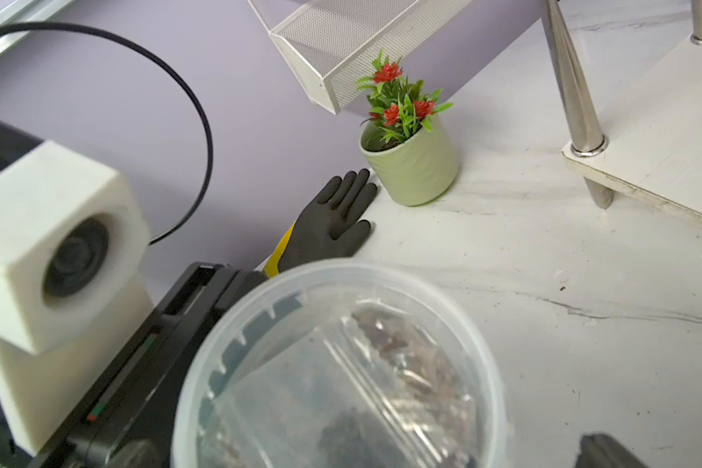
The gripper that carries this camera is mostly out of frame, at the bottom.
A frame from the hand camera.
Please estimate how far the potted plant lies ahead of the gripper tips along its pointing axis.
A) 42 cm
B) 66 cm
C) 103 cm
Answer: A)
Does the potted plant lie left or right of the jaws?
A) left
B) right
Answer: B)
